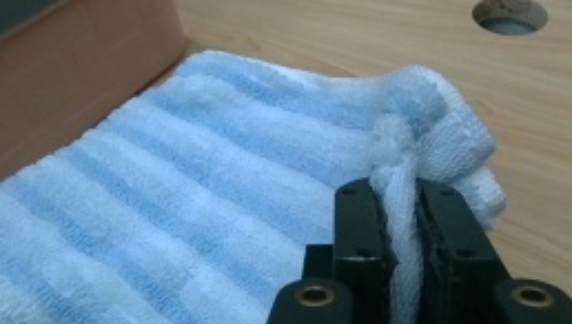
- I want to know how far the bin @ x=38, y=23 is from the camera.
- ~24.4 centimeters
- Which object, the spot at x=58, y=16 or the spot at x=453, y=49, has more distance to the camera?
- The spot at x=453, y=49
- Where along the depth axis is the spot at x=440, y=256, counting from the camera?
- ~7.8 centimeters
- What's the z-distance of the spot at x=451, y=78 from the camera?
- ~27.5 centimeters
- The spot at x=513, y=211 vs the spot at x=451, y=307: how much deeper into the scene is the first?
- ~13.4 centimeters
- Compute the depth of the spot at x=16, y=118 in camera coordinates.
- ~25.3 centimeters
- how far the bin @ x=38, y=23 from the spot at x=440, y=256
- ~23.0 centimeters
- If you stretched a string from the spot at x=451, y=307 straight to the spot at x=451, y=78, how long would it be?
- ~22.7 centimeters
